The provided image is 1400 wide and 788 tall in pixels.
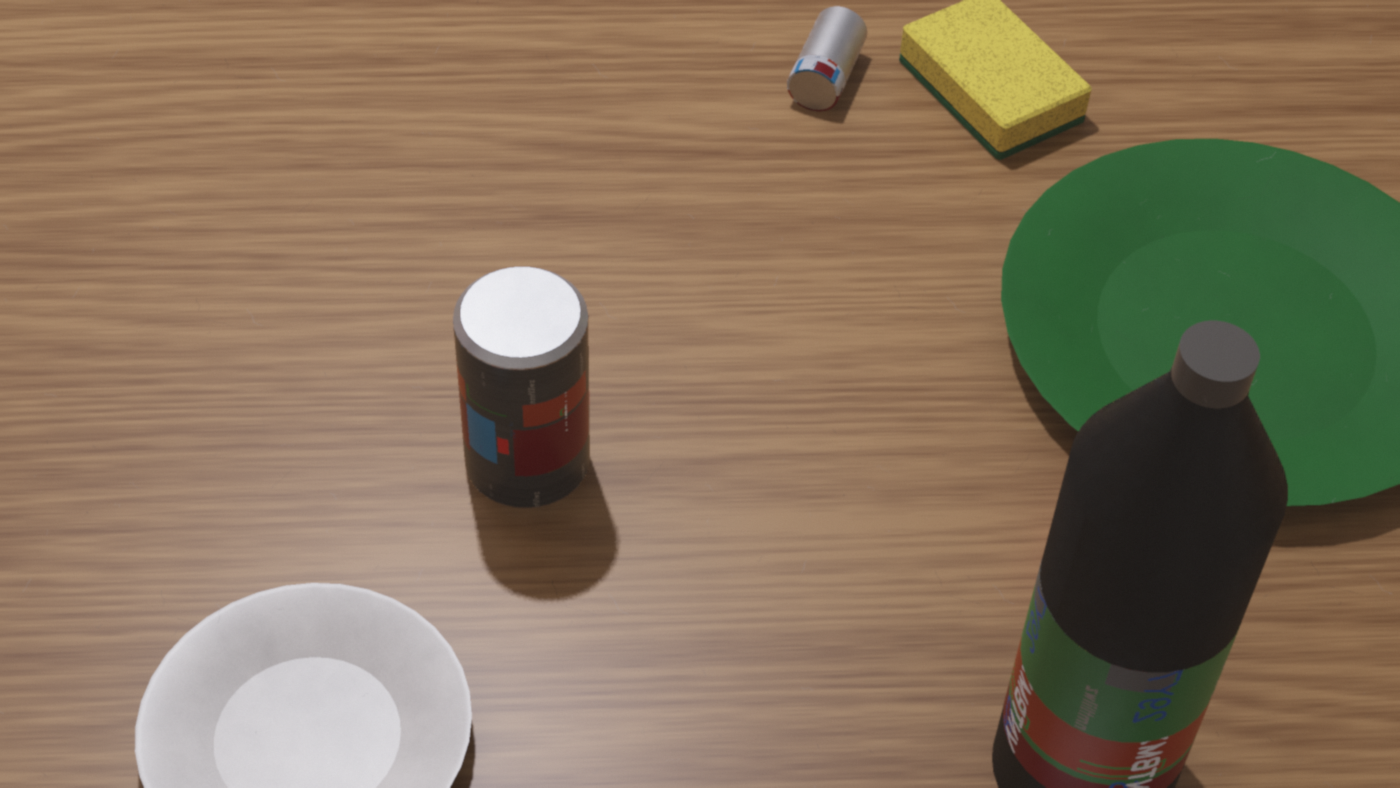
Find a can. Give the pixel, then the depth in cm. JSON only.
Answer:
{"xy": [523, 385], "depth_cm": 107.8}

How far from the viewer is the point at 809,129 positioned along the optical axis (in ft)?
4.42

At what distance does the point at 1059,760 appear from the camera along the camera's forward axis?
1001mm

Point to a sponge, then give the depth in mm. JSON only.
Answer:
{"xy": [994, 75], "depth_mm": 1339}

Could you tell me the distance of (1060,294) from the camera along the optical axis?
125.4cm

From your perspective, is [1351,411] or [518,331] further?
[1351,411]

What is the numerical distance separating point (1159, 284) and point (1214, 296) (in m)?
0.03

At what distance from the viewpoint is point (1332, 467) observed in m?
1.18

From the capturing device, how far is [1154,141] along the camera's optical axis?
134.9cm

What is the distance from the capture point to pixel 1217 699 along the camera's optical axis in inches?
43.38

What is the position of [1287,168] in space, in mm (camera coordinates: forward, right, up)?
(1311, 346, 133)

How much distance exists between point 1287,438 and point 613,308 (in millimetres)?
376

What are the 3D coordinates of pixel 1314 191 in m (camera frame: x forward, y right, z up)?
(1.304, 0.360, 0.119)

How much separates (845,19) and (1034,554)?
384 mm

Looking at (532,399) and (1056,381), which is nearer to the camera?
(532,399)

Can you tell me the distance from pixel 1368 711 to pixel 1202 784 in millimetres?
98

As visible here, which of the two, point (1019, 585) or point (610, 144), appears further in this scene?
point (610, 144)

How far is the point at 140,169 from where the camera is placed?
1308mm

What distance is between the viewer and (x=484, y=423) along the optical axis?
3.642 feet
